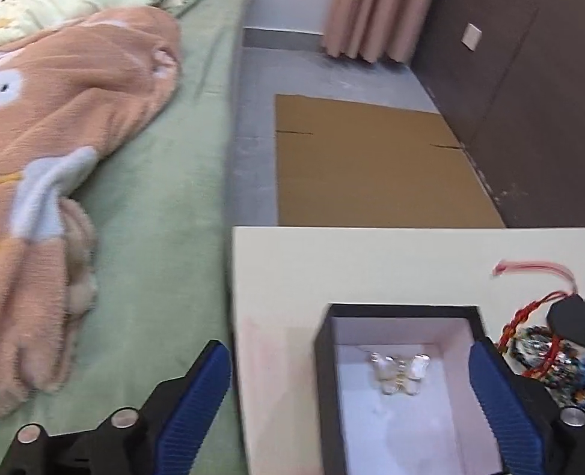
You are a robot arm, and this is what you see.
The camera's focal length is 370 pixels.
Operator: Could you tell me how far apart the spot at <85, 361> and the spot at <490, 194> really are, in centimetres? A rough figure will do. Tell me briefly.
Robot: The Euclidean distance from the spot at <85, 361> to the spot at <490, 194> measures 121 cm.
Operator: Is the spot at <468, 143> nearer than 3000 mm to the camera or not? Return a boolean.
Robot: true
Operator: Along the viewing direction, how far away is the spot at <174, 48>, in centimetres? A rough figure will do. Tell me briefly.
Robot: The spot at <174, 48> lies at roughly 48 cm from the camera.
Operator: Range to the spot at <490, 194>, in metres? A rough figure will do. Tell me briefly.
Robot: From the lens, the spot at <490, 194> is about 1.10 m away.
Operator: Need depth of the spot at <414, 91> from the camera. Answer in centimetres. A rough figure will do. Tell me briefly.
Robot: In this image, the depth of the spot at <414, 91> is roughly 151 cm.
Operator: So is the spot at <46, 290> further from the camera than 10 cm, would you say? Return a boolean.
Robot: true
